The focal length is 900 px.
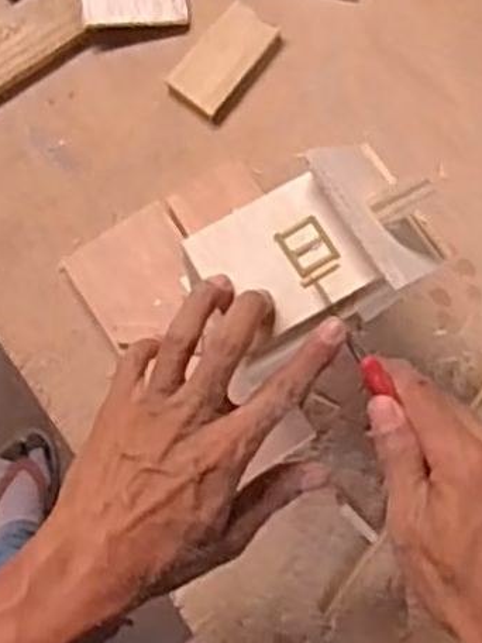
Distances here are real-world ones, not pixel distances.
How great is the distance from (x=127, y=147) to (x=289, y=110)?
4.90 inches

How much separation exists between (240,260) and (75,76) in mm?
269

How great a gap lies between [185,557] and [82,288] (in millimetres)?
240

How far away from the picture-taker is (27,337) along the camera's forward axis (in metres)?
0.635

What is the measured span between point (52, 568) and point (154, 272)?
250 millimetres

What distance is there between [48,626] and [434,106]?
1.480 ft

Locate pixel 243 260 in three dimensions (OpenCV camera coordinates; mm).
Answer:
(1, -34, 487)

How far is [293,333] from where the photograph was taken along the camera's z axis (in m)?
0.481

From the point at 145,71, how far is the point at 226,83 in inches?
2.52

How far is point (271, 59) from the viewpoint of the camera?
66.6 cm

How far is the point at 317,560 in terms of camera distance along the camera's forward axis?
615 millimetres

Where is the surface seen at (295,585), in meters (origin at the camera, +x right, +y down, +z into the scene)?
(0.034, 0.170, 0.612)

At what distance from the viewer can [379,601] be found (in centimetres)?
60.9

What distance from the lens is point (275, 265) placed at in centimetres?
48.7

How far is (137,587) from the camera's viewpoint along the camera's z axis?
0.434 m

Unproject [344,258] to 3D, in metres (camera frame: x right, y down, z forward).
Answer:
(0.056, -0.035, 0.491)

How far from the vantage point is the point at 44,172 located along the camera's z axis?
25.89 inches

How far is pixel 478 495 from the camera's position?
1.393ft
